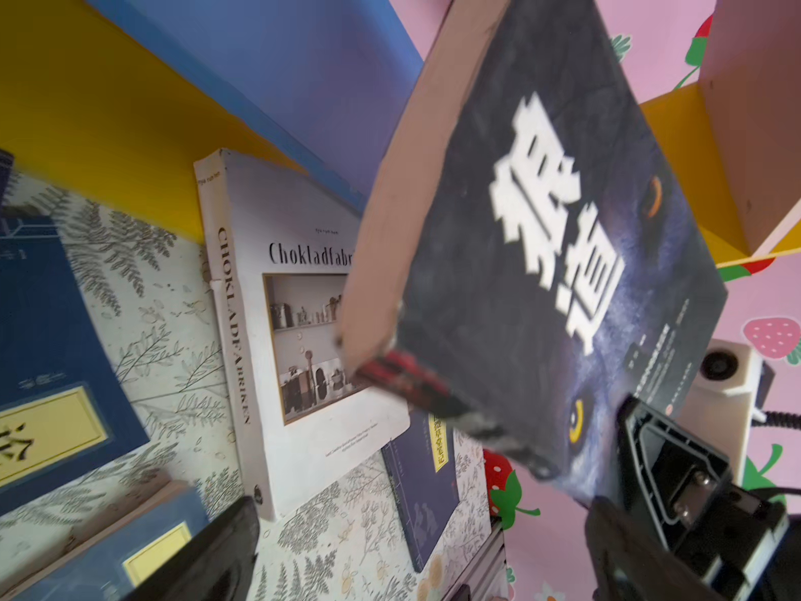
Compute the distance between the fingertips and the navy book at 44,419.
20.5 centimetres

